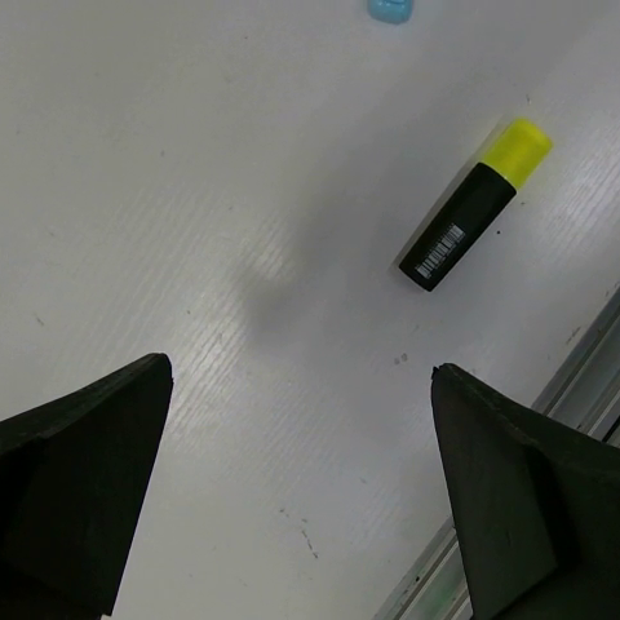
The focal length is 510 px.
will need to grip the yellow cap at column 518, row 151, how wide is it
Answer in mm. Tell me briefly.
32 mm, roughly.

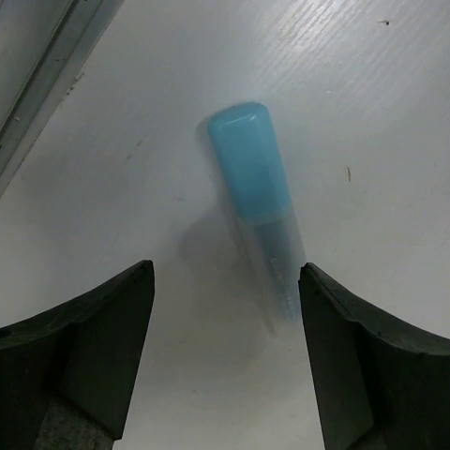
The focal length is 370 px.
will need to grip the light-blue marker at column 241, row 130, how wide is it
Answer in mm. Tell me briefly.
24 mm, roughly.

